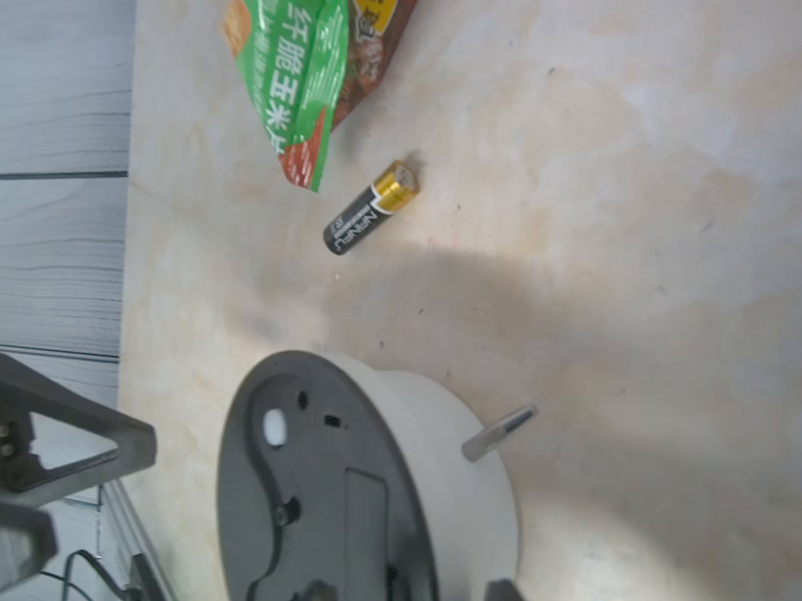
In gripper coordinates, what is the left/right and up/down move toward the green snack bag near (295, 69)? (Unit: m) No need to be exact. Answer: Left 0.04 meters, up 0.11 meters
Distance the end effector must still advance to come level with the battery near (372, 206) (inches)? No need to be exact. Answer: 4 inches
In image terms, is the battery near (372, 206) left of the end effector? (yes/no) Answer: Yes
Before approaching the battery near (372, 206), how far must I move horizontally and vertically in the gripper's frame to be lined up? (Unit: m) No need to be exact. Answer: Left 0.02 meters, up 0.07 meters
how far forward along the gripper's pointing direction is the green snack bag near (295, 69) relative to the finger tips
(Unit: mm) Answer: 103 millimeters
